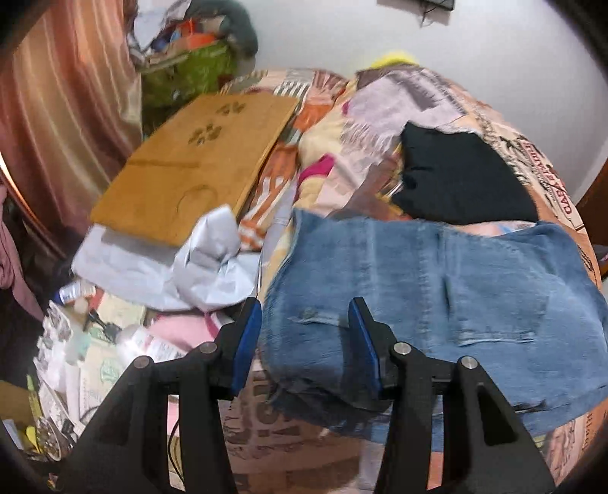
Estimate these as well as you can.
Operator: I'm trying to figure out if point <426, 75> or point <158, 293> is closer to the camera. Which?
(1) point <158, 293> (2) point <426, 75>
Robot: (1) point <158, 293>
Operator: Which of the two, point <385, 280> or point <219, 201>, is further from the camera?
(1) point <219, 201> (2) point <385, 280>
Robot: (1) point <219, 201>
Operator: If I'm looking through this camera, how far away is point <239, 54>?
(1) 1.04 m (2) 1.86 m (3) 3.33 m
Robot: (1) 1.04 m
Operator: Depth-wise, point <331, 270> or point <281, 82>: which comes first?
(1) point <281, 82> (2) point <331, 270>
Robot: (2) point <331, 270>
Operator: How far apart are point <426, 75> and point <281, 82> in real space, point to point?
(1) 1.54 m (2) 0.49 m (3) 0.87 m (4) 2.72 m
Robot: (2) 0.49 m
